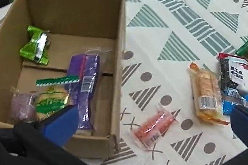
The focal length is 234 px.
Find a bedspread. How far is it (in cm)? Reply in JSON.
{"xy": [174, 5], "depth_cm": 47.0}
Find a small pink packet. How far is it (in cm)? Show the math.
Pixel: (155, 124)
Edge pixels: (147, 119), (162, 135)
Size in pixels = √((162 - 147)² + (135 - 119)²) = 22 px
True size ≈ 2.9 cm
Depth = focal length × true size / size in pixels = 234 × 2.9 / 22 = 30.8 cm
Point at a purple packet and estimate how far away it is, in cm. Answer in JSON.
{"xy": [84, 90], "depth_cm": 27.5}
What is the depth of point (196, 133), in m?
0.304
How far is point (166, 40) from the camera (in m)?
0.407
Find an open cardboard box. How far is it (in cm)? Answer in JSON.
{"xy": [1, 58], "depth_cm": 24.4}
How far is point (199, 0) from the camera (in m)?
0.500
